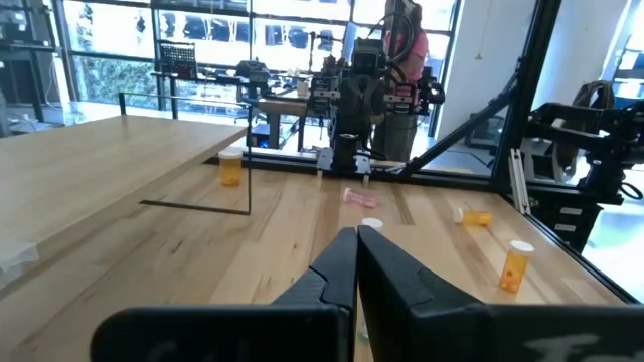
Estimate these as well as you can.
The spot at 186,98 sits 154.5 inches from the camera.
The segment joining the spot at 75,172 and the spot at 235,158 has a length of 15.4 inches.
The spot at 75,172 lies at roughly 10.1 inches from the camera.
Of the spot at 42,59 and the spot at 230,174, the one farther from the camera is the spot at 42,59.
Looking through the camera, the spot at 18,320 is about 11.8 inches away.
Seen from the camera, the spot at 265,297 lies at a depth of 14.2 inches.
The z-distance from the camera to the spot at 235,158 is 25.4 inches.
